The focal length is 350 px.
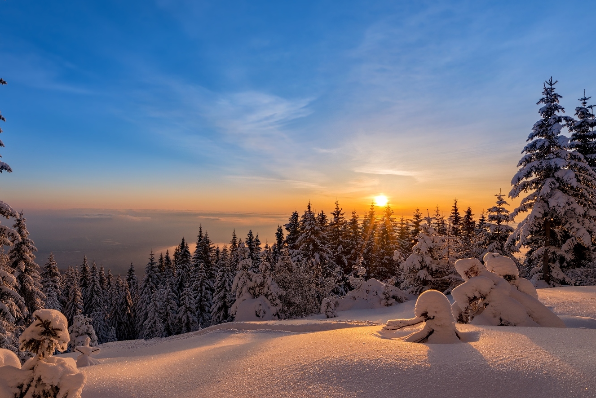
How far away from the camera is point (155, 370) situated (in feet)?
20.5

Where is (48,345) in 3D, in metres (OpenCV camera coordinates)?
(-3.26, 1.92, 4.00)

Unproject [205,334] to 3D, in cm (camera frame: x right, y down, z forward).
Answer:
(-332, 483, 1169)

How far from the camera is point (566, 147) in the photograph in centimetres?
2076

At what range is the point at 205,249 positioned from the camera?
42714mm

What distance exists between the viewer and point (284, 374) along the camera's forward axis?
458 centimetres

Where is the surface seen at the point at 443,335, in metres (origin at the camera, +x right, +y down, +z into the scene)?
(2.15, 2.12, 5.59)

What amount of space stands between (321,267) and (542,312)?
2894 centimetres

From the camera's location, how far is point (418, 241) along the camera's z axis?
780 inches

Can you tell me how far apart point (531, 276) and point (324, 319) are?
14.4 m

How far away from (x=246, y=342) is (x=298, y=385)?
4.33 metres

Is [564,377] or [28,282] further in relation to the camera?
[28,282]

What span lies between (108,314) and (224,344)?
168ft

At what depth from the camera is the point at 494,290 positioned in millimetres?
7711

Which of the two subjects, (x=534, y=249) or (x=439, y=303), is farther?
(x=534, y=249)

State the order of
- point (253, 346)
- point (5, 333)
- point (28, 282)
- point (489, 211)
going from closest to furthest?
point (253, 346) → point (5, 333) → point (28, 282) → point (489, 211)

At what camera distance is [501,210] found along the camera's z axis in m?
31.6

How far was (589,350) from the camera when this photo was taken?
4820 mm

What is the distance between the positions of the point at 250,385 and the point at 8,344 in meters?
12.3

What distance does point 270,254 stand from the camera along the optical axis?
150 ft

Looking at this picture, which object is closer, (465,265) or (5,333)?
(465,265)

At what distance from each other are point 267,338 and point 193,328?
33372 mm

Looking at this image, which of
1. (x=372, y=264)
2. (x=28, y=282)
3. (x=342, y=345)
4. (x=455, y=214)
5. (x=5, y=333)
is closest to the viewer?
(x=342, y=345)
